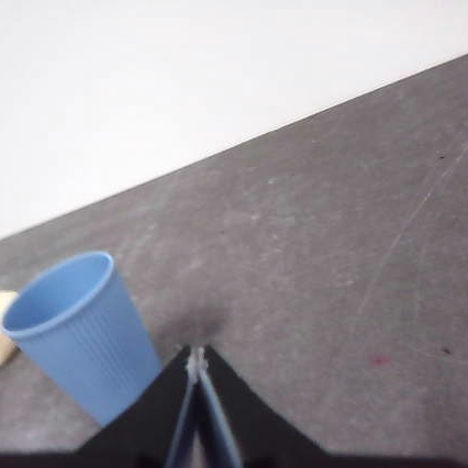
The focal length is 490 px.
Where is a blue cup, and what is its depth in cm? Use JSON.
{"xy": [75, 321], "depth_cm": 28.4}
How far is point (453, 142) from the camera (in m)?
0.470
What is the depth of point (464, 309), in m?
0.296
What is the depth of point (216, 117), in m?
0.749
